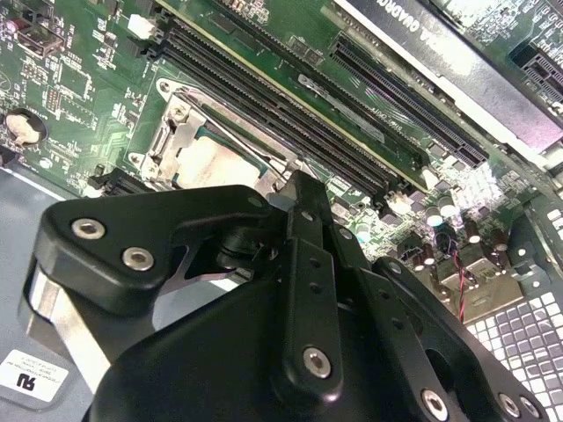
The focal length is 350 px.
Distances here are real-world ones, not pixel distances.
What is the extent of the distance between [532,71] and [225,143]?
0.469ft

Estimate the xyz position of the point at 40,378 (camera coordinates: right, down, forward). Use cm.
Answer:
(-12.6, 8.9, 18.2)

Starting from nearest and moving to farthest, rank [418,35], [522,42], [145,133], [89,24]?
1. [418,35]
2. [522,42]
3. [89,24]
4. [145,133]

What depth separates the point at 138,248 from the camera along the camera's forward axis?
0.241ft

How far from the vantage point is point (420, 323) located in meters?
0.101

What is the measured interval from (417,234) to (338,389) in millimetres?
171

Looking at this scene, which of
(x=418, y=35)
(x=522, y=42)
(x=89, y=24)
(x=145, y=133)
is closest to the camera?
(x=418, y=35)

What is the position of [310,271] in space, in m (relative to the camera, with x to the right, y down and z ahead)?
(0.007, 0.016, 0.087)

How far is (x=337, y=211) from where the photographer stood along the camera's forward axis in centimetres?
20.5

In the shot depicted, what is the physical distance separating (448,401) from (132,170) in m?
0.213

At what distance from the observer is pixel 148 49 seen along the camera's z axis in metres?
0.156

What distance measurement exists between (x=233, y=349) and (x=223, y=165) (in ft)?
0.471

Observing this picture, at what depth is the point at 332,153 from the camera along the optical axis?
19.0 cm

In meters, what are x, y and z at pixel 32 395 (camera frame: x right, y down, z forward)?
(-0.127, 0.095, 0.176)

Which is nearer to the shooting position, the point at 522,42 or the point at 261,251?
the point at 261,251

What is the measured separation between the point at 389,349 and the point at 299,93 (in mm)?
104

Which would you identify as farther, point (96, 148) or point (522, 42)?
point (96, 148)

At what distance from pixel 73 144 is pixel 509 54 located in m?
0.241

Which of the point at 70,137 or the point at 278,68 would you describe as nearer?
the point at 278,68

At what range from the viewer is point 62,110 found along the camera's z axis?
0.670 feet

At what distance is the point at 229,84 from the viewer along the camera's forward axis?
17.4 centimetres

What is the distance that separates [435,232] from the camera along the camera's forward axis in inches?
8.20

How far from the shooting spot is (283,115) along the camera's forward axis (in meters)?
0.175
